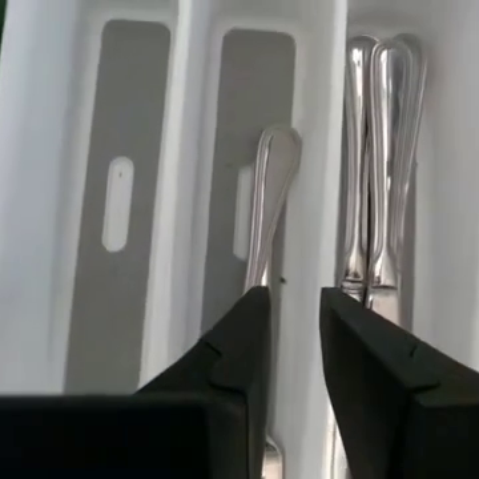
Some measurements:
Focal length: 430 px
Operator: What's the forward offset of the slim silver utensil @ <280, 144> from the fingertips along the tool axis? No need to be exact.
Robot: 4 inches
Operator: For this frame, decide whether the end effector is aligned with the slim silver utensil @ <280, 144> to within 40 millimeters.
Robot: Yes
